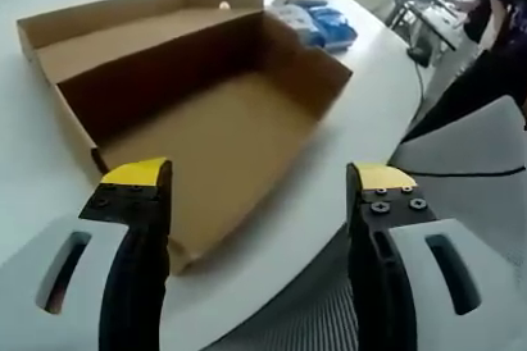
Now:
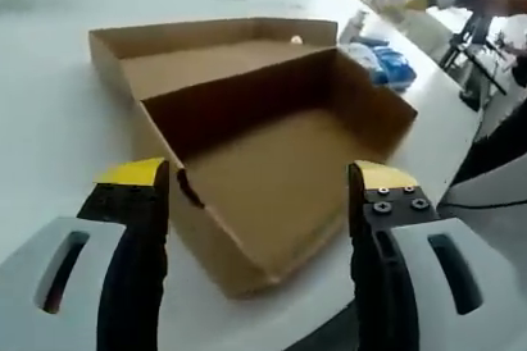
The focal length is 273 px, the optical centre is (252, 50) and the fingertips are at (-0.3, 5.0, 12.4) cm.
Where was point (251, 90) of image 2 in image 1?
[174, 61]
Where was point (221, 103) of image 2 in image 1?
[142, 77]
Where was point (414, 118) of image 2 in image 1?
[349, 78]
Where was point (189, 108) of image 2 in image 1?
[109, 86]
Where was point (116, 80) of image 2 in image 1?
[38, 67]
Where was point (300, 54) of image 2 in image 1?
[222, 20]
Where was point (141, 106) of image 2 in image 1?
[57, 90]
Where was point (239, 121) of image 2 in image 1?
[165, 94]
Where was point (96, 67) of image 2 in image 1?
[26, 56]
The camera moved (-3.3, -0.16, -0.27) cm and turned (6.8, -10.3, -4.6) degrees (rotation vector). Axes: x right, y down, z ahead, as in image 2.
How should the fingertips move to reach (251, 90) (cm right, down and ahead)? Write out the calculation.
Match in image 1: (174, 61)
Lens distortion: too large to triangulate
Depth by eye ≈ 28.5 cm
Right of the camera = (x − centre x) × depth / focal length = (251 − 252) × 28.5 / 273 = -0.1 cm
Down from the camera = (y − centre y) × depth / focal length = (90 − 50) × 28.5 / 273 = 4.2 cm
Offset = (right, down, depth) − fingertips = (-0.1, 4.2, 28.5) − (-0.3, 5.0, 12.4) = (0.2, -0.8, 16.1) cm
Would closing now pinch that exact spot? no
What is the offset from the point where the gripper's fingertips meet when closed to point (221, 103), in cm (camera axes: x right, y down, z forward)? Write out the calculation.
Match in image 1: (142, 77)
Lens distortion: too large to triangulate
Depth by eye ≈ 26.0 cm
Right of the camera ≈ -3.1 cm
Down from the camera ≈ 5.1 cm
Offset = (right, down, depth) − fingertips = (-3.1, 5.1, 26.0) − (-0.3, 5.0, 12.4) = (-2.8, 0.1, 13.6) cm
Would closing now pinch that exact spot? no
